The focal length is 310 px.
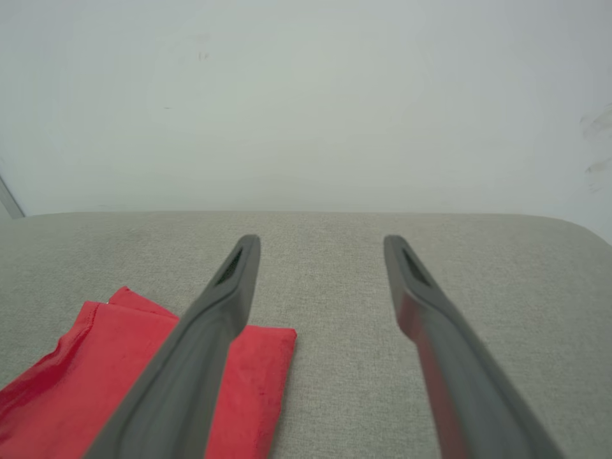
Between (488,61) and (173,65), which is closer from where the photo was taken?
(488,61)

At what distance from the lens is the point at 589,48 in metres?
0.47

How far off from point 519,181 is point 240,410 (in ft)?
2.13

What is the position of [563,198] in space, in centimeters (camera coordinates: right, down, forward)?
(52.9, -6.3, 60.9)

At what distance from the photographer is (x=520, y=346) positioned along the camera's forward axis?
27.5 cm

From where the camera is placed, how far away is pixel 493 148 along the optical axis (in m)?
0.58

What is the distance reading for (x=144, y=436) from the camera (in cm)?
5.3

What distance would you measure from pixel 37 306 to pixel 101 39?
0.52 metres

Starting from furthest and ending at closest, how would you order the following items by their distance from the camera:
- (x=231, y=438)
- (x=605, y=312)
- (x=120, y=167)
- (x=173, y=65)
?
(x=120, y=167)
(x=173, y=65)
(x=605, y=312)
(x=231, y=438)

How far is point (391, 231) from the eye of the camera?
1.487ft

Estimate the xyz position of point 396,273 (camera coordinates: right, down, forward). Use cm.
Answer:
(2.6, 1.3, 9.0)

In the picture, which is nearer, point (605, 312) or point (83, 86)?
point (605, 312)

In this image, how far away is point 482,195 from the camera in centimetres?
63.3

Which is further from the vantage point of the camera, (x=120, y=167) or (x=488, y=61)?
(x=120, y=167)

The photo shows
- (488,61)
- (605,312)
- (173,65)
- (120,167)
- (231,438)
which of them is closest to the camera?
(231,438)

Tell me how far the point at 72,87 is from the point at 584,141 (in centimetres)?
103.6

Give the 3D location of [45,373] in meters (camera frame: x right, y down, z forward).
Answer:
(-0.210, 0.116, 0.250)

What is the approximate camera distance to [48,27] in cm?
60.4

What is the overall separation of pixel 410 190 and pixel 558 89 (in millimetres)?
307

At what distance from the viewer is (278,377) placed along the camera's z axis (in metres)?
0.26

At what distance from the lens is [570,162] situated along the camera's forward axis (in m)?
0.57

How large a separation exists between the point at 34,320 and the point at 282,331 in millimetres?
287

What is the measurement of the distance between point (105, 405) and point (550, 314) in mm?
406
